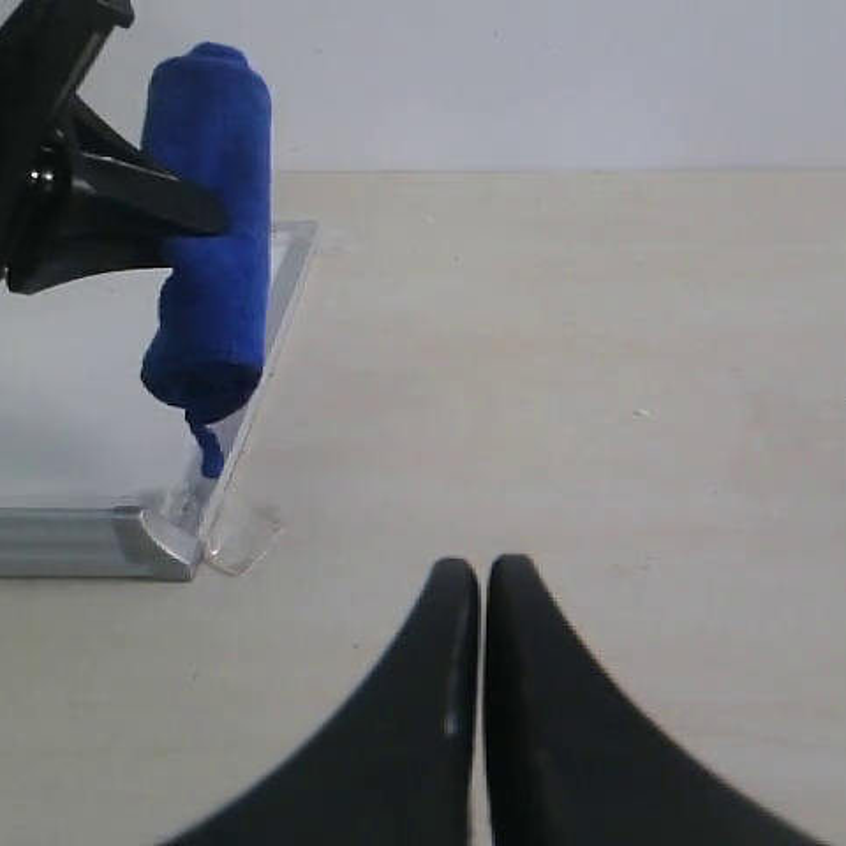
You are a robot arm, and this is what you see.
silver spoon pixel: Not in this picture
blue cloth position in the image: (224, 300)
